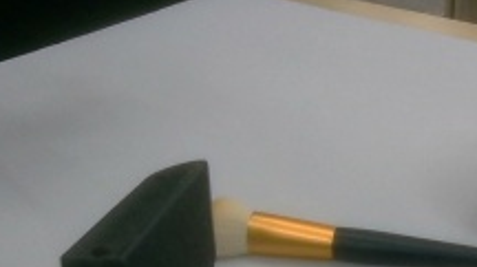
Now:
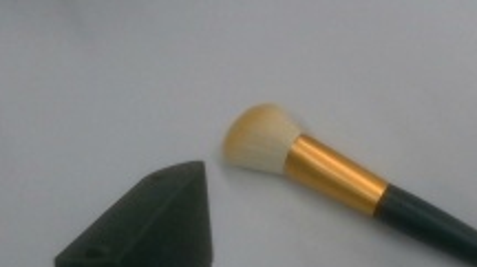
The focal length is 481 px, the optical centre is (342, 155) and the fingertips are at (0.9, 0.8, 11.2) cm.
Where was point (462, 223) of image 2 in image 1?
[405, 236]
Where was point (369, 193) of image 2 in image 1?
[323, 237]
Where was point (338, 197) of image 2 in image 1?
[298, 253]
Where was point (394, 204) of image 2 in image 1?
[345, 239]
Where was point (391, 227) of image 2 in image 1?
[348, 263]
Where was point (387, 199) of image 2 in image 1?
[339, 238]
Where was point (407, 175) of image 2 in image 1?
[349, 225]
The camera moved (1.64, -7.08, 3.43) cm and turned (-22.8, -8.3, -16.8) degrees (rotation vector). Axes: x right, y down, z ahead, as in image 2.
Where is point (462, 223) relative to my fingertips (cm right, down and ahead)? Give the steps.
Same point in image 1: (405, 236)
Lens distortion: small
With the camera's turn undone = (405, 236) rotated by (22.8, 8.3, 16.8) degrees = (480, 70)
Shift in y = 70 - 223 = -153 px
Pixels from centre = 70 - 155 = -85 px
Depth = (focal length · move down - pixels from centre · move ahead) / shift = (481 · (-7.08) - (-85) · 3.43) / (-153) = (-3405.48 - (-291.55)) / (-153) = -3113.93 / (-153) = 20.4 cm
Right of the camera = (x - centre x) · depth / focal length = (462 - 342) · 20.4 / 481 = 5.1 cm
Down from the camera = (y - centre y) · depth / focal length = (223 - 155) · 20.4 / 481 = 2.9 cm
Offset = (right, down, depth) - fingertips = (5.1, 2.9, 20.4) - (0.9, 0.8, 11.2) = (4.2, 2.1, 9.2) cm
Between the fingers? no
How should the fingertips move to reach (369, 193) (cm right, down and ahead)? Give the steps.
Same point in image 1: (323, 237)
Lens distortion: small
With the camera's turn undone = (323, 237) rotated by (22.8, 8.3, 16.8) degrees = (398, 47)
Shift in y = 47 - 193 = -146 px
Pixels from centre = 47 - 155 = -108 px
Depth = (focal length · move down - pixels from centre · move ahead) / shift = (481 · (-7.08) - (-108) · 3.43) / (-146) = (-3405.48 - (-370.44)) / (-146) = -3035.04 / (-146) = 20.8 cm
Right of the camera = (x - centre x) · depth / focal length = (369 - 342) · 20.8 / 481 = 1.2 cm
Down from the camera = (y - centre y) · depth / focal length = (193 - 155) · 20.8 / 481 = 1.6 cm
Offset = (right, down, depth) - fingertips = (1.2, 1.6, 20.8) - (0.9, 0.8, 11.2) = (0.3, 0.8, 9.6) cm
Between the fingers? no
